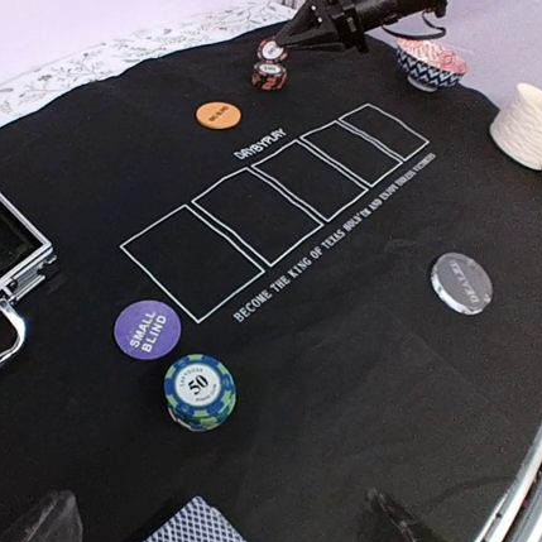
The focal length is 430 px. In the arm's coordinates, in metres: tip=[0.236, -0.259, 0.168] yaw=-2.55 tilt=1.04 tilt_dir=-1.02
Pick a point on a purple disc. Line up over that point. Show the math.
Purple disc: at (147, 327)
Spot straight below the gripper: (200, 537)
Offset right in the picture ≈ -0.040 m
Offset up in the picture ≈ 0.140 m
Picture right, in the arm's axes = (cos(yaw), sin(yaw)) = (cos(-2.55), sin(-2.55)) = (-0.830, -0.558)
Picture up, in the arm's axes = (-sin(yaw), cos(yaw)) = (0.558, -0.830)
Move = offset right × picture right + offset up × picture up = -0.040 × (-0.830, -0.558) + 0.140 × (0.558, -0.830) = (0.111, -0.094) m
New position = tip + move = (0.236, -0.259) + (0.111, -0.094) = (0.347, -0.353) m
Distance to move = √(0.111² + (-0.094)²) = 0.145 m
Already lined up (within 0.02 m)? 0.145 ≥ 0.02, so no
